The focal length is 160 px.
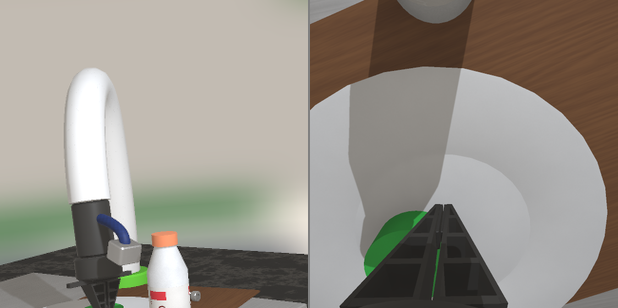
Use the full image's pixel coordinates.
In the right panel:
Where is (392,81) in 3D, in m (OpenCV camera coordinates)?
(-0.036, -0.037, 0.081)

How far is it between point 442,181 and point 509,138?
0.05 m

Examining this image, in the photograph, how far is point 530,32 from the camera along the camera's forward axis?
9.1 centimetres

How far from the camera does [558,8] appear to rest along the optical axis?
8.9 cm

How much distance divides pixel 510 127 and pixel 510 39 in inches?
1.97

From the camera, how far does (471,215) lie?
11.7 cm

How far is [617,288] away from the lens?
151mm

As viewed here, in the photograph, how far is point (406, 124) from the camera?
91 mm

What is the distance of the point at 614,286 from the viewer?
0.15 metres

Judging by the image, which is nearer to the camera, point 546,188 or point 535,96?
point 535,96

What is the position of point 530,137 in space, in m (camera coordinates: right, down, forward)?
(0.040, -0.010, 0.095)

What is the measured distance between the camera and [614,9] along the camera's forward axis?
0.295 ft

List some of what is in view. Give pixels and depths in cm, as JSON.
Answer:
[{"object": "plate", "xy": [460, 161], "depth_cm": 10.5}]

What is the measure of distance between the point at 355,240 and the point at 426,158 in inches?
3.31

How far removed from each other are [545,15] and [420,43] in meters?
0.07

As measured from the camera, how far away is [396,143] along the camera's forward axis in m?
0.10

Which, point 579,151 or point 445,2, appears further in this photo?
point 579,151

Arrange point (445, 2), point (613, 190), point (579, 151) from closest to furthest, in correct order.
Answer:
point (445, 2) → point (579, 151) → point (613, 190)
